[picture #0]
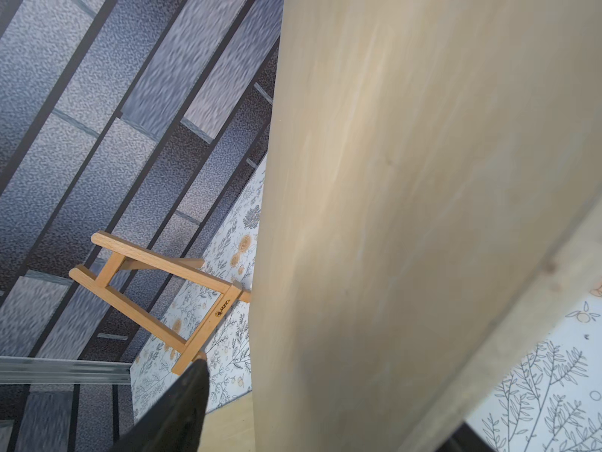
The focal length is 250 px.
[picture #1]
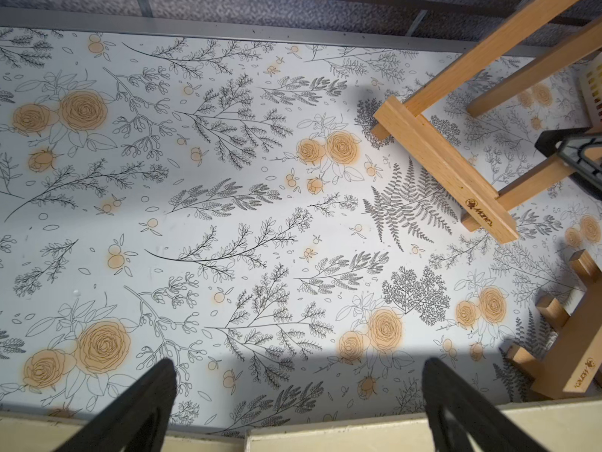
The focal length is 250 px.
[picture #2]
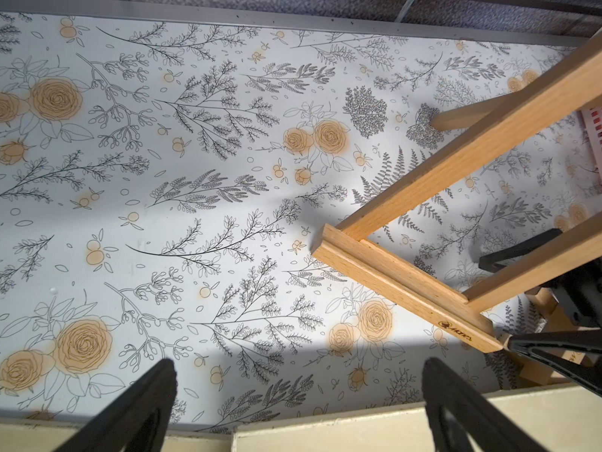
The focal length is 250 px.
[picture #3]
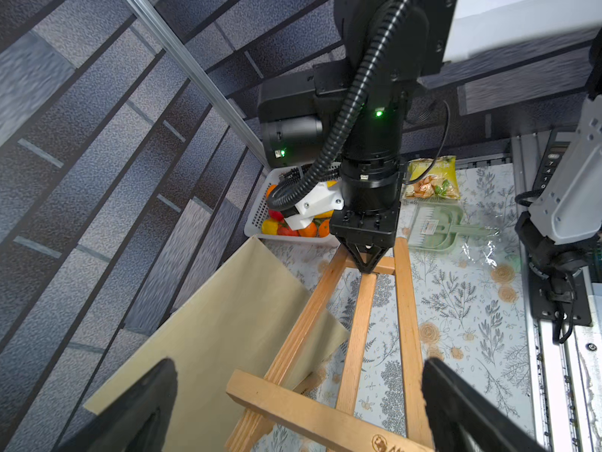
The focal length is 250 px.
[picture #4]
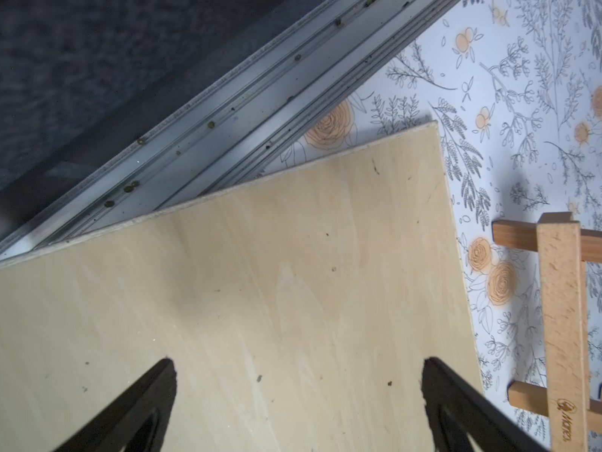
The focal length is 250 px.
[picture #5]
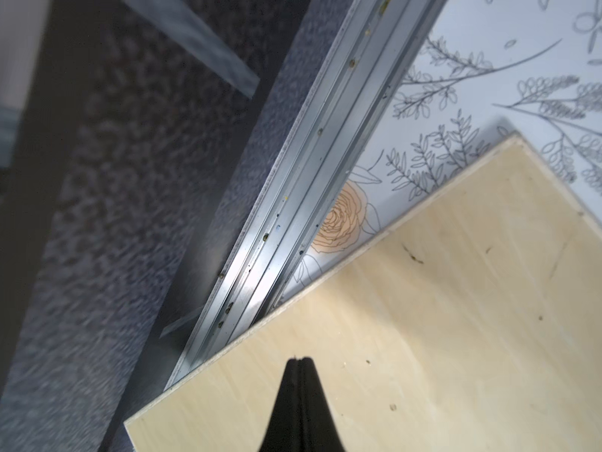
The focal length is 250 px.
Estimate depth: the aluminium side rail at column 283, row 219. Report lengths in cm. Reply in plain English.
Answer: It's roughly 19.5 centimetres from the lens.
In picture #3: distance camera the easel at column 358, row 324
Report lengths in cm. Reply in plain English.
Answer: Approximately 30.9 centimetres.
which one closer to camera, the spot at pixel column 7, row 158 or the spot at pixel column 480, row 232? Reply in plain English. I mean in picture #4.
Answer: The spot at pixel column 7, row 158.
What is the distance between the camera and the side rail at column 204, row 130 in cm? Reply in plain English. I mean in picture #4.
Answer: The side rail at column 204, row 130 sits about 18.6 centimetres away.
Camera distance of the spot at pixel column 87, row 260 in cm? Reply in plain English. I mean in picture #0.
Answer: The depth is 56.3 centimetres.
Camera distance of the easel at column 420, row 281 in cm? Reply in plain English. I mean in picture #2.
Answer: The easel at column 420, row 281 sits about 22.9 centimetres away.
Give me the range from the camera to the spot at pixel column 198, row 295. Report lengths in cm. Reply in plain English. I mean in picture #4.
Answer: 14.4 centimetres from the camera.
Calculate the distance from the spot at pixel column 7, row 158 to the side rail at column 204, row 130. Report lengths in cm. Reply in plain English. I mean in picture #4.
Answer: Somewhere around 11.0 centimetres.
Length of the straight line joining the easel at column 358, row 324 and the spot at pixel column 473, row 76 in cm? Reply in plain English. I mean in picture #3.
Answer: Straight line: 56.5 centimetres.
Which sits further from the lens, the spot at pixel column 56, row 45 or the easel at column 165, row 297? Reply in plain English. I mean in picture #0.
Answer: the easel at column 165, row 297
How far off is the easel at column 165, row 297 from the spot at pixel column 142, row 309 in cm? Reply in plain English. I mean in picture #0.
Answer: Looks like 27.6 centimetres.
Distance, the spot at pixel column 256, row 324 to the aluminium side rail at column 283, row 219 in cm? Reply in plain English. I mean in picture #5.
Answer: 7.7 centimetres or so.
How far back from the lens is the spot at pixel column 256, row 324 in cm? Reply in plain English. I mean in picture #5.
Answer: 14.7 centimetres, roughly.
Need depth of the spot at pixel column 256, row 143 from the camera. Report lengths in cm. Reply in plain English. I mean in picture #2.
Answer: I'd estimate 26.6 centimetres.
